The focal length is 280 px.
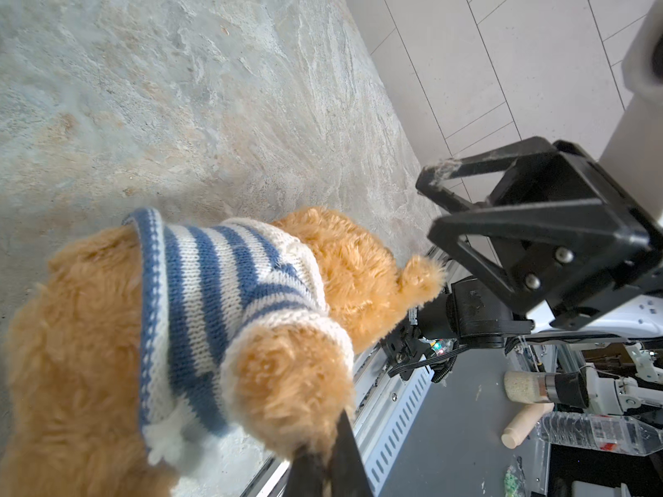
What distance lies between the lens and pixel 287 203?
349 millimetres

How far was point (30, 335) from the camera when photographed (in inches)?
3.66

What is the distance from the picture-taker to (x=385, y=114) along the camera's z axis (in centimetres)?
57.7

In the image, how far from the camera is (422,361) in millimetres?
413

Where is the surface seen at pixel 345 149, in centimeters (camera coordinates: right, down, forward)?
(2.1, -14.8, 45.8)

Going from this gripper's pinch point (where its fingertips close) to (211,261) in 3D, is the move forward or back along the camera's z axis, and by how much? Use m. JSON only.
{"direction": "forward", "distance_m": 0.021}

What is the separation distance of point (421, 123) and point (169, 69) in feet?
1.710

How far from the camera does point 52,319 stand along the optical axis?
9.5cm

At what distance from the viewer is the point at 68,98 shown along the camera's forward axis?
0.748 ft

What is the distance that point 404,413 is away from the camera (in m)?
0.382

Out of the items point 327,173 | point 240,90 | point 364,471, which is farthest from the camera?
point 327,173

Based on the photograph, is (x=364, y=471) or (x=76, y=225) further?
(x=76, y=225)

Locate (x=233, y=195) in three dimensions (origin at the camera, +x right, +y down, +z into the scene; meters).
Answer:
(-0.107, -0.053, 0.302)

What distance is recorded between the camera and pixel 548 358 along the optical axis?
2.843 feet

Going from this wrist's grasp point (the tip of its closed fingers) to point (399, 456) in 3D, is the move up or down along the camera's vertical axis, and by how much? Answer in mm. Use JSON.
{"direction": "down", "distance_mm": 202}

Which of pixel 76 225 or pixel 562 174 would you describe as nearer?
pixel 562 174

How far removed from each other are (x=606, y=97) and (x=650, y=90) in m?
0.508

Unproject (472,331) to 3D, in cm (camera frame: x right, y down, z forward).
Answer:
(17.8, 9.9, 34.9)

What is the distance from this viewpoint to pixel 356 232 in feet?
0.561

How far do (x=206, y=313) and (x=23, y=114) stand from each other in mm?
240

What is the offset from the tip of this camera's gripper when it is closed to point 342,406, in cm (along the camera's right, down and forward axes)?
(0.6, -1.4, -1.4)

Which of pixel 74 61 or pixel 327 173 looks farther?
pixel 327 173

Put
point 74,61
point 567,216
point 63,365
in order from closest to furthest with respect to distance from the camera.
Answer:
point 63,365, point 567,216, point 74,61

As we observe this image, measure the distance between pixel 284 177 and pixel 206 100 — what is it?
4.43 inches

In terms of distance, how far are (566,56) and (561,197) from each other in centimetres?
49.5

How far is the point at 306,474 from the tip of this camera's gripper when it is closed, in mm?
29

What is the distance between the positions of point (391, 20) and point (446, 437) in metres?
0.749
